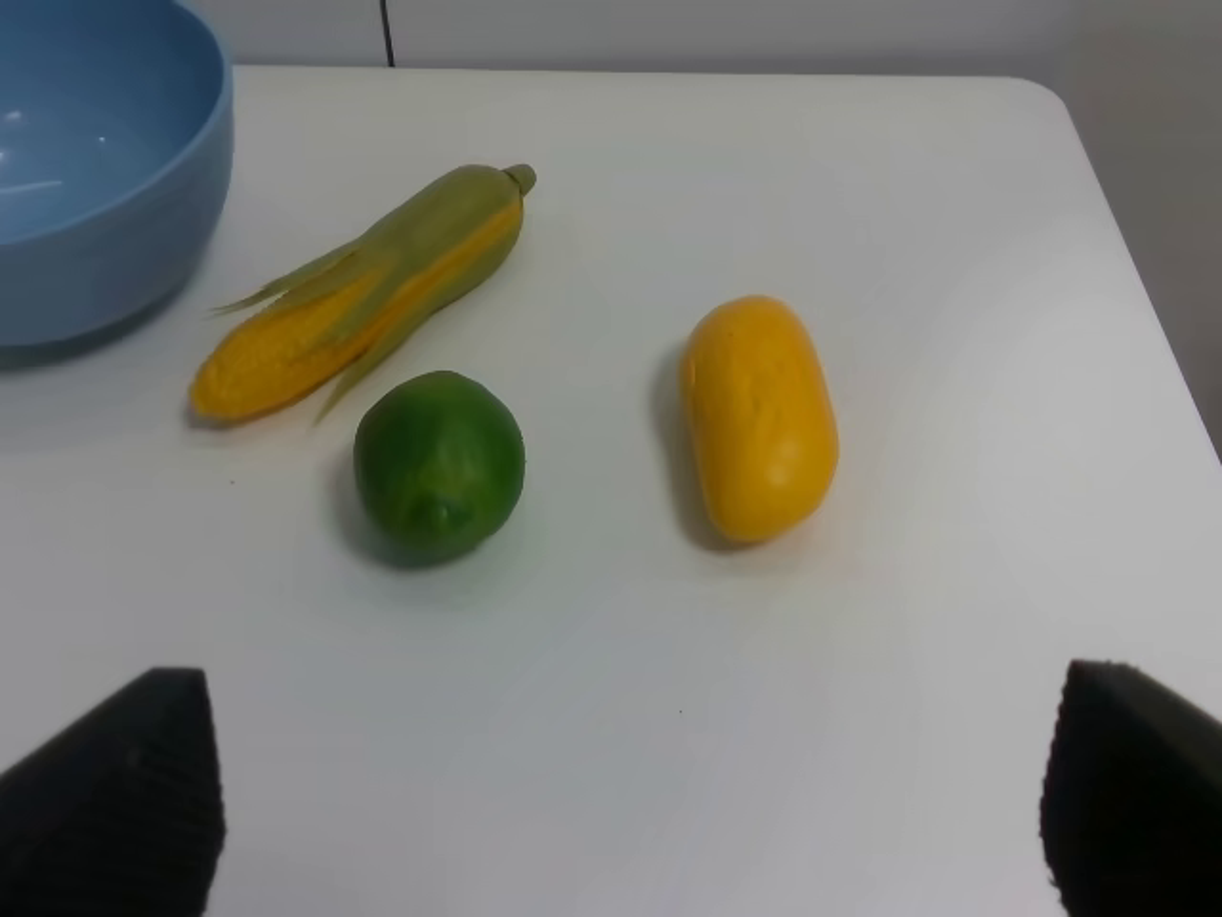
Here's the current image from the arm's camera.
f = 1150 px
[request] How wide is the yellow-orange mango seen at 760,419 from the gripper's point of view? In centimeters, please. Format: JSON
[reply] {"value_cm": 5.8}
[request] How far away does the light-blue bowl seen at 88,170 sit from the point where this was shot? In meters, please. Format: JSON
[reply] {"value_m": 0.570}
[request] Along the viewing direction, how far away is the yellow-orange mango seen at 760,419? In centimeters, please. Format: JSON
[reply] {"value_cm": 44.1}
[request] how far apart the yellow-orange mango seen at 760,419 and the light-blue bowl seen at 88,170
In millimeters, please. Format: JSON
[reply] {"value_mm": 362}
